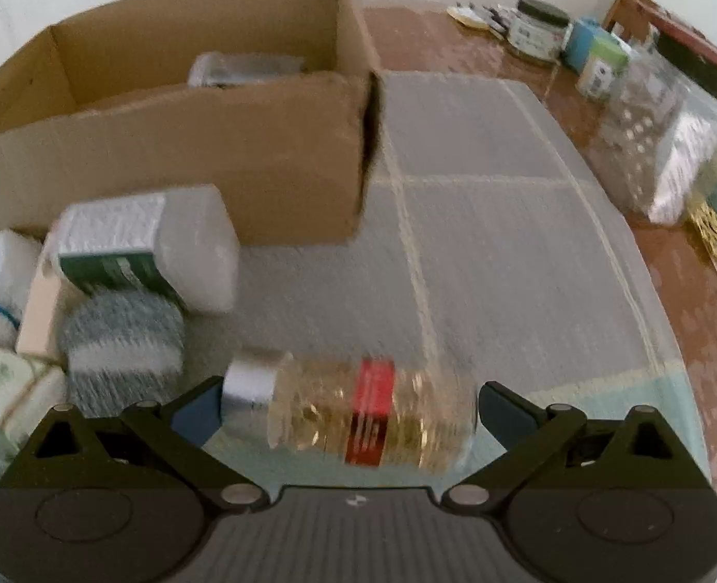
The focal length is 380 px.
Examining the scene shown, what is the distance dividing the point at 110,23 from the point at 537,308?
41.4 cm

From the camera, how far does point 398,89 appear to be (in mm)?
312

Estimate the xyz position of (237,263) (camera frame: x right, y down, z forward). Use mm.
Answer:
(-65, -15, 200)

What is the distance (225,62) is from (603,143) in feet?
1.053

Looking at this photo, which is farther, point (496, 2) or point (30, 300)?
point (496, 2)

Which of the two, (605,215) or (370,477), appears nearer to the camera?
(370,477)

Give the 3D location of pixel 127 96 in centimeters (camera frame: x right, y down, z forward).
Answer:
(-22.8, -19.3, 29.5)

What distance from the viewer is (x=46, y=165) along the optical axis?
0.424 ft

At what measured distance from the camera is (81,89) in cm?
27.9

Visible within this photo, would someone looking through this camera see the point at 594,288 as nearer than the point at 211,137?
No

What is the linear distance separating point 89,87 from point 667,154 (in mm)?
533

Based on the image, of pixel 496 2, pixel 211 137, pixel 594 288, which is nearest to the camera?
pixel 211 137

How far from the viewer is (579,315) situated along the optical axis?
7.83 inches

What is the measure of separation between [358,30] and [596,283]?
0.202 m

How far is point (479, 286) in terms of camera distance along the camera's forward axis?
0.207 m

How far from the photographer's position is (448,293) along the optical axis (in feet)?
0.669

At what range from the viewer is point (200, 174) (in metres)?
0.153

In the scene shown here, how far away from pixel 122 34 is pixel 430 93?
295mm

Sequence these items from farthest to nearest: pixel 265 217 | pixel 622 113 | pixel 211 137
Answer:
1. pixel 622 113
2. pixel 265 217
3. pixel 211 137

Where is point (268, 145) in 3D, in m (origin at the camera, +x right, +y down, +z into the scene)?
(-0.037, -0.060, 0.146)

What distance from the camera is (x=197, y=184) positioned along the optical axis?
0.158m

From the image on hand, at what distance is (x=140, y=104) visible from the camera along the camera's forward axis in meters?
0.119

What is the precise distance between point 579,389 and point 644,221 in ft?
0.578
